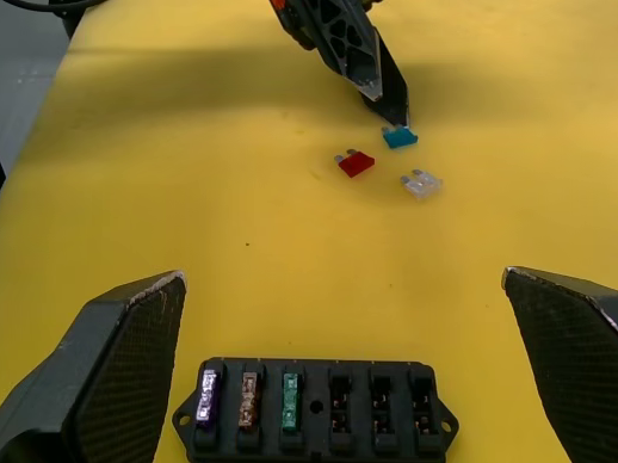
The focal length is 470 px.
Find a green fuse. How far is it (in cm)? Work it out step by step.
Location: (289, 424)
Opposite edges: (290, 374), (290, 431)
Span in the image = 431 - 374 = 57 px
True span: about 2.0 cm
Distance from the camera = focal length * true span / span in the image = 470 * 2.0 / 57 = 16.5 cm
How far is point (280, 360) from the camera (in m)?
0.179
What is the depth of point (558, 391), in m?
0.083
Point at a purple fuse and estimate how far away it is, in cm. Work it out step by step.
Location: (206, 403)
Opposite edges: (204, 427), (211, 370)
Span in the image = sqrt((211 - 204)^2 + (427 - 370)^2) = 57 px
True span: about 2.1 cm
Distance from the camera = focal length * true span / span in the image = 470 * 2.1 / 57 = 17.3 cm
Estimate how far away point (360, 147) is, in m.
0.279
